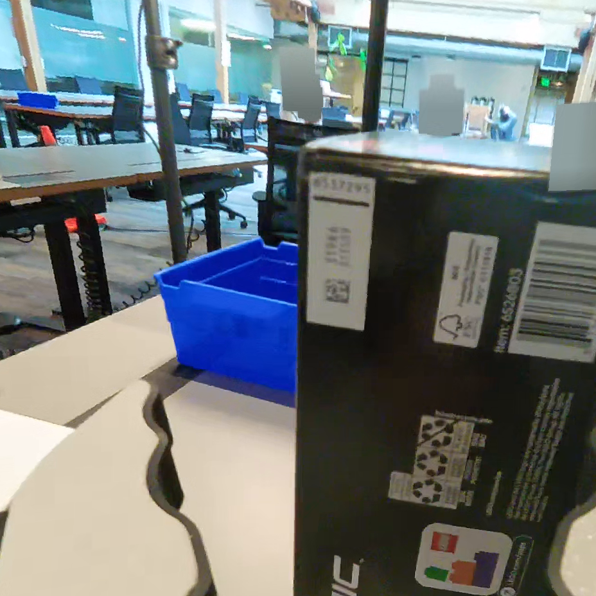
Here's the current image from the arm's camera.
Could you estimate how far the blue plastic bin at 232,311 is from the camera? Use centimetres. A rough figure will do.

The blue plastic bin at 232,311 sits about 54 centimetres away.

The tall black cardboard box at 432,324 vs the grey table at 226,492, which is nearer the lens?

The tall black cardboard box.

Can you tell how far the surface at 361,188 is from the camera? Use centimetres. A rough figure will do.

About 13 centimetres from the camera.

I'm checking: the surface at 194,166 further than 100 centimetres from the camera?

Yes.

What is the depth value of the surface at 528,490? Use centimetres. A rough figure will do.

14 centimetres from the camera.

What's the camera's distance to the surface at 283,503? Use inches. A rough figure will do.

The surface at 283,503 sits about 15 inches away.

